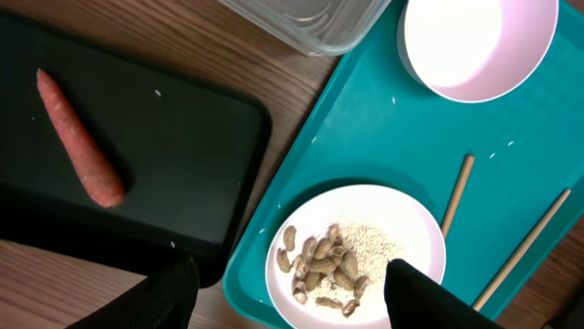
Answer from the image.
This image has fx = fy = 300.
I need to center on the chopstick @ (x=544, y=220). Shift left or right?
right

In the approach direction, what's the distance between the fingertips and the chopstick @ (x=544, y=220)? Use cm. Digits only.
19

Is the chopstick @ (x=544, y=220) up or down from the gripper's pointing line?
down

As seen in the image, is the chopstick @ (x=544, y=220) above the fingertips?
yes

